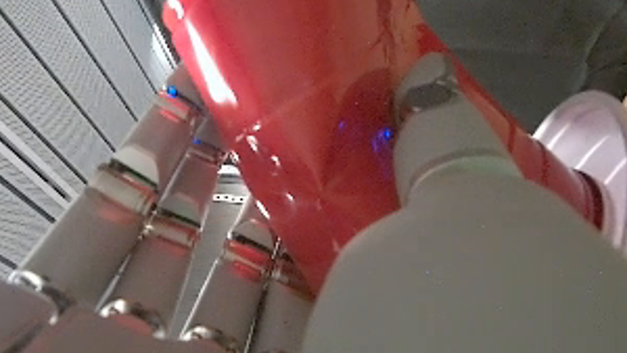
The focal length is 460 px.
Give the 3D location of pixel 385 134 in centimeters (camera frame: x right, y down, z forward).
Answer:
(1.5, -0.8, 10.7)

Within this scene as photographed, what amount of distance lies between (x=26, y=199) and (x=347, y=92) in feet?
2.881

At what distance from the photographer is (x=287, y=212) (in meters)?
0.113

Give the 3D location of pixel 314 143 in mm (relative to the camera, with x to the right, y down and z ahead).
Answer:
(0, -6, 103)

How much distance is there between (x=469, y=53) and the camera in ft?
2.779

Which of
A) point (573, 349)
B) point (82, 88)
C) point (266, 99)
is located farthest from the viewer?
point (82, 88)

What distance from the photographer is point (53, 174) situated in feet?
2.727

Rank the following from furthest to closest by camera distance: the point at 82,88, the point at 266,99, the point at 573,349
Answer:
1. the point at 82,88
2. the point at 266,99
3. the point at 573,349

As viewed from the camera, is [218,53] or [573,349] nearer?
[573,349]

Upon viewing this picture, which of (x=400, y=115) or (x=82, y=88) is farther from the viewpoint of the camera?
(x=82, y=88)

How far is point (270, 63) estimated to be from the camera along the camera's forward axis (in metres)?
0.100

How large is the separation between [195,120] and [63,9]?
2.647 ft

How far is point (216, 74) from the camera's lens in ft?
0.343

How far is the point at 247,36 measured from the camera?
0.100m

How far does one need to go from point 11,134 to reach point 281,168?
816mm

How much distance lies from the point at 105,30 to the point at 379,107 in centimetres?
89.5

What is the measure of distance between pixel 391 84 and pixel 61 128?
882 millimetres

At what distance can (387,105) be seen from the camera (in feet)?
0.340

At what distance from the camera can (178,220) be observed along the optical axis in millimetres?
112

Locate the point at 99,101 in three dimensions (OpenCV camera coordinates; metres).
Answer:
(-0.424, -0.136, 0.890)

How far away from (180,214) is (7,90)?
786mm

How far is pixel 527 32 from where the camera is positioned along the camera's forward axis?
2.610 feet
